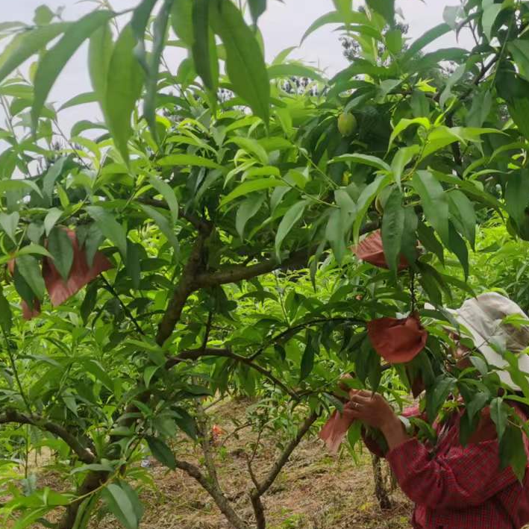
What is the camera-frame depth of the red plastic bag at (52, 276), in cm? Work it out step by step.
Edges: (84, 250), (23, 318)
Actual size across the line of sight ≈ 12.6 cm
Size in the image = √((84 − 23)² + (318 − 250)²) = 91 px
Focal length ≈ 800 px
Distance = focal length × actual size / size in the image = 800 × 12.6 / 91 = 110.8 cm
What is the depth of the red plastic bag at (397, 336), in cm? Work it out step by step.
Edges: (367, 334), (427, 334)
Actual size across the line of sight ≈ 8.5 cm
Size in the image = 427 − 367 = 60 px
Distance = focal length × actual size / size in the image = 800 × 8.5 / 60 = 113.3 cm
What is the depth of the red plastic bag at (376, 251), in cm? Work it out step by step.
Edges: (366, 234), (402, 268)
Actual size across the line of sight ≈ 6.9 cm
Size in the image = √((402 − 366)² + (268 − 234)²) = 50 px
Distance = focal length × actual size / size in the image = 800 × 6.9 / 50 = 110.4 cm
